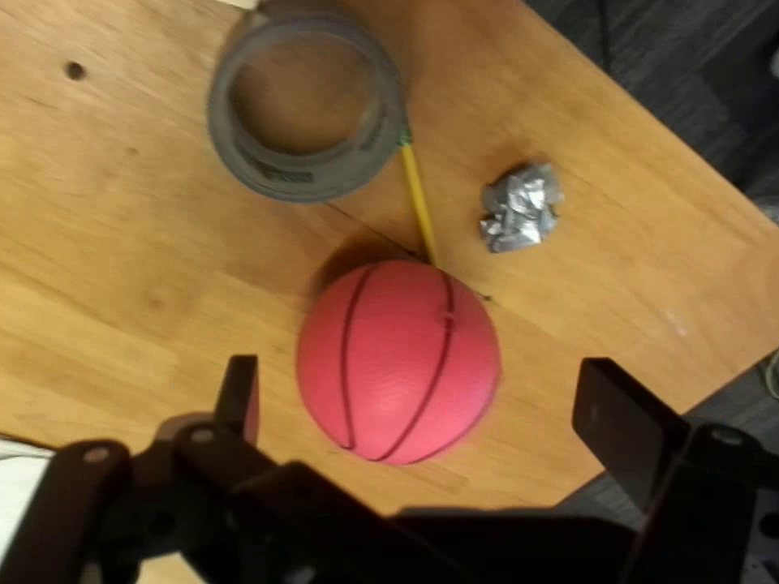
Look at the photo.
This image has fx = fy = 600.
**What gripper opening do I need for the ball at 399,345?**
10.6 cm.

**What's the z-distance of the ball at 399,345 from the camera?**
29.9 cm.

